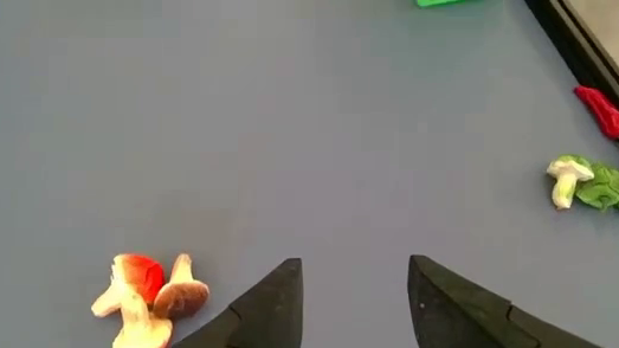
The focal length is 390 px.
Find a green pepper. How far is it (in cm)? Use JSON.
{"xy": [601, 191], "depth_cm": 25.2}
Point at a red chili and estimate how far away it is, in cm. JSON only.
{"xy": [614, 123], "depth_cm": 28.5}
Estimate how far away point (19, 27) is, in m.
0.28
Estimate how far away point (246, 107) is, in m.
0.27
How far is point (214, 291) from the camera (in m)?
0.21
